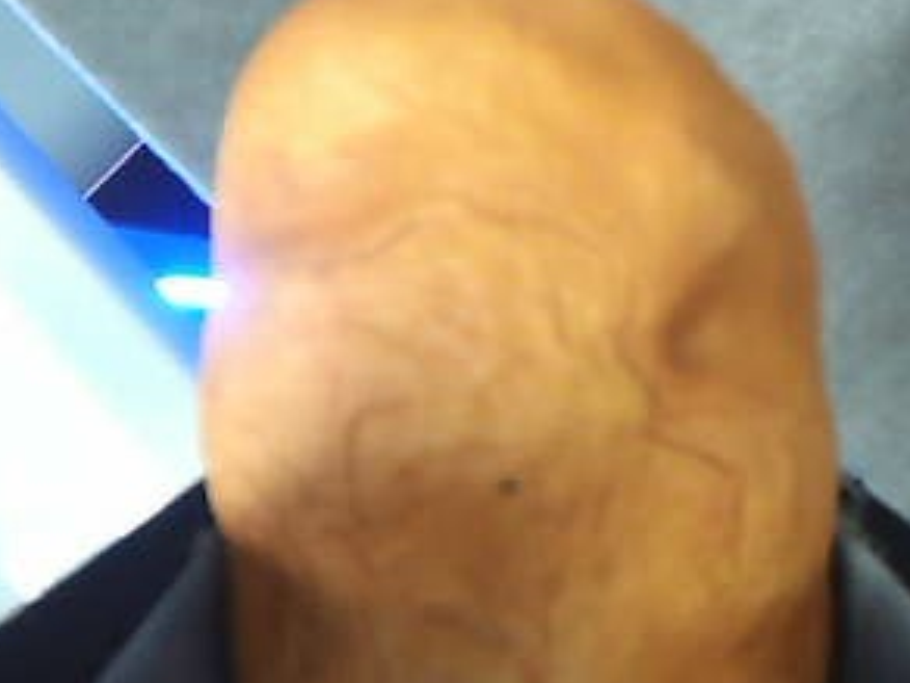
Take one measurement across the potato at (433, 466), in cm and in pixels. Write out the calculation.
Real size ≈ 4.9 cm
Opposite edges: (207, 466), (836, 466)
Size in the image = 836 − 207 = 629 px
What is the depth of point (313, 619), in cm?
10.5
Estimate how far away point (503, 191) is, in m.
0.101
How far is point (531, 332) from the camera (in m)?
0.099
